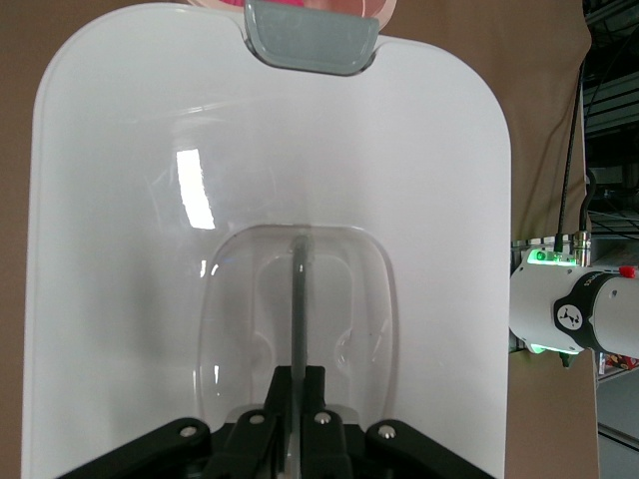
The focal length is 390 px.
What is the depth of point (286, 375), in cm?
15.1
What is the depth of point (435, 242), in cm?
20.1
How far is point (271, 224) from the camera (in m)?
0.19
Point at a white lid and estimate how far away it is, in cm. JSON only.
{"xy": [120, 250], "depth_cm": 17.1}
